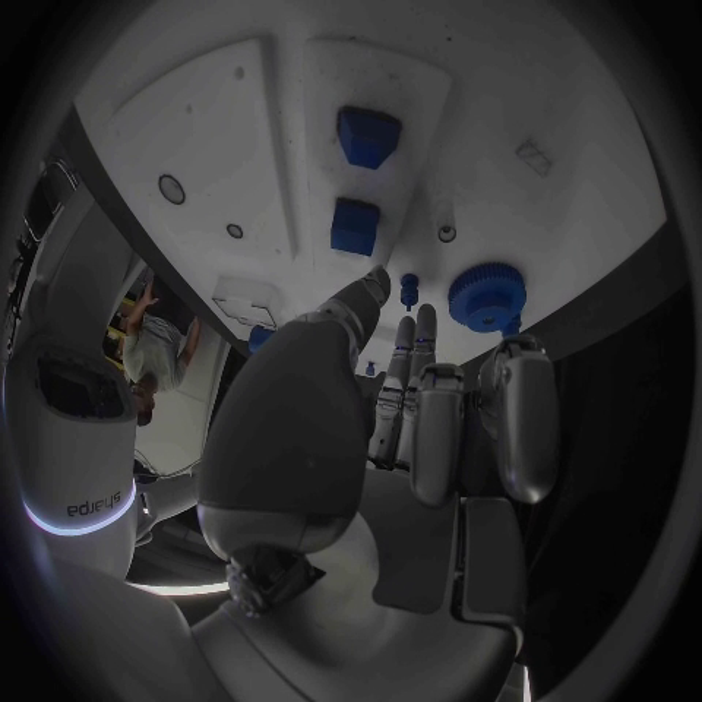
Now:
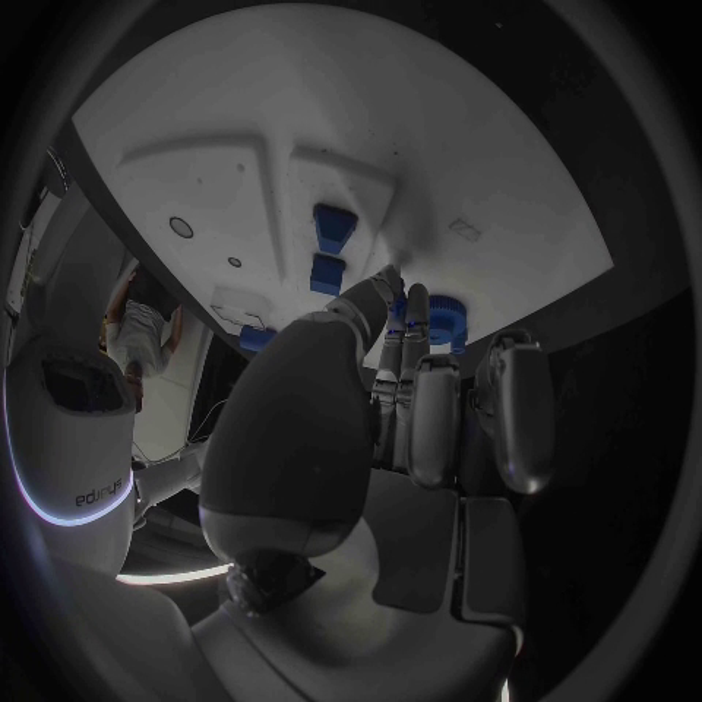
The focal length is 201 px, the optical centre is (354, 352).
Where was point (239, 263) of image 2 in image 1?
[240, 233]
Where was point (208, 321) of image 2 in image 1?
[216, 324]
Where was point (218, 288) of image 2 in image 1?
[221, 278]
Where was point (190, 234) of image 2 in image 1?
[182, 198]
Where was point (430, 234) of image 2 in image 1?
[492, 164]
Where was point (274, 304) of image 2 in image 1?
[286, 296]
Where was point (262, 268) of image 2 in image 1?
[268, 234]
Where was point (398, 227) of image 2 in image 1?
[452, 152]
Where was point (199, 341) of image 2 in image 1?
[216, 355]
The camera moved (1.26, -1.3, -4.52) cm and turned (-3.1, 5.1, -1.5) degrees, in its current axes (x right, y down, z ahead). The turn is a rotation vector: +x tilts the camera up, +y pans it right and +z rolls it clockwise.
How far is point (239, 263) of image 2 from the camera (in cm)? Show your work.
Match in image 1: (240, 233)
Lens distortion: too large to triangulate
Depth by eye ≈ 14.8 cm
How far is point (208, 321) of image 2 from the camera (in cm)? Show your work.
Match in image 1: (216, 324)
Lens distortion: too large to triangulate
Depth by eye ≈ 35.6 cm
